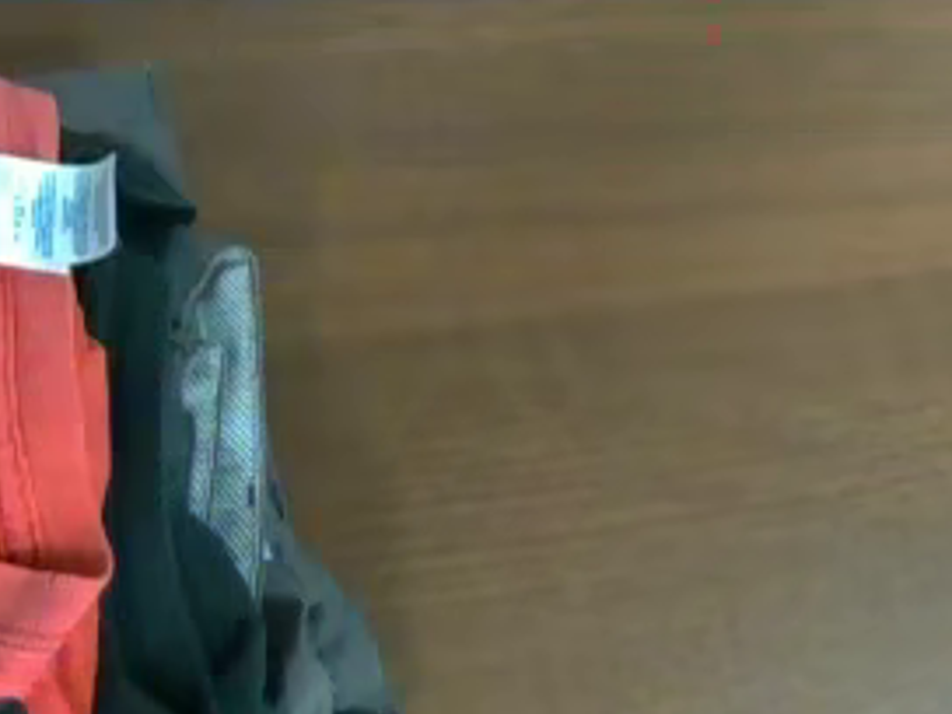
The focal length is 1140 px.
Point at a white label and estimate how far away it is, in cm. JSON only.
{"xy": [47, 208], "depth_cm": 29.8}
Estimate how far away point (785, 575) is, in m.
0.45
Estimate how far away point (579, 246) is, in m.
0.47
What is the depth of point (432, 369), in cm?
43.5
